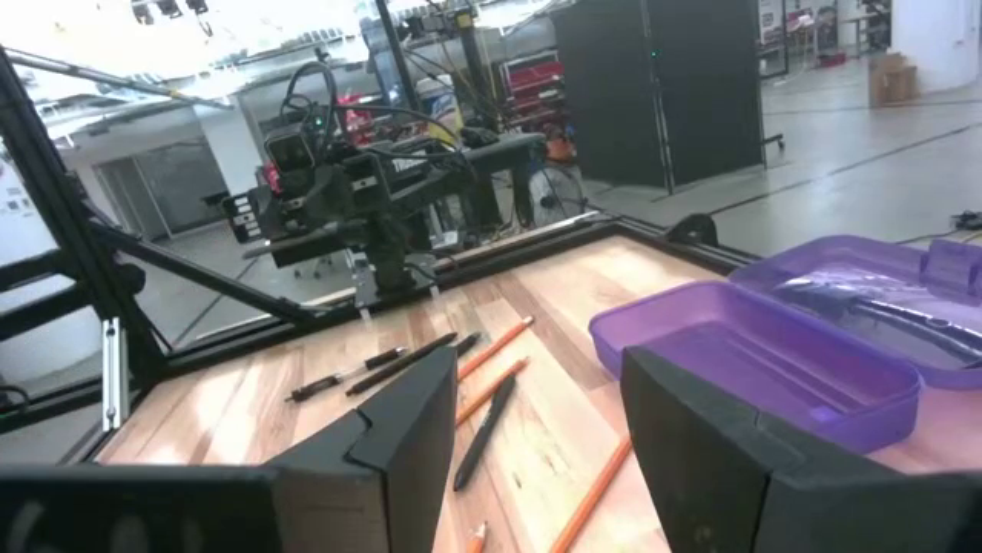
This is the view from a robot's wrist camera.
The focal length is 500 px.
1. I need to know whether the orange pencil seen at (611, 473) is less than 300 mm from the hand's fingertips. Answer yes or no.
Yes
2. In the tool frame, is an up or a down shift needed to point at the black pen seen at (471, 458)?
Down
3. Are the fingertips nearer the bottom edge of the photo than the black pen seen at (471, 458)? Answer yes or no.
No
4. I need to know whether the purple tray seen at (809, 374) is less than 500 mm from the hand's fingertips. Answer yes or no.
Yes
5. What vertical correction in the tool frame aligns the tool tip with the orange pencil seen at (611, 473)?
Down: 179 mm
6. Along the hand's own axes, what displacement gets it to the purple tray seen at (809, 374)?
Right: 222 mm; down: 138 mm; forward: 224 mm
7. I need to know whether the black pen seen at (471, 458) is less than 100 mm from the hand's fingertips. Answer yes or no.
No
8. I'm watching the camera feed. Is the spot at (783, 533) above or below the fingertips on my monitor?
Below
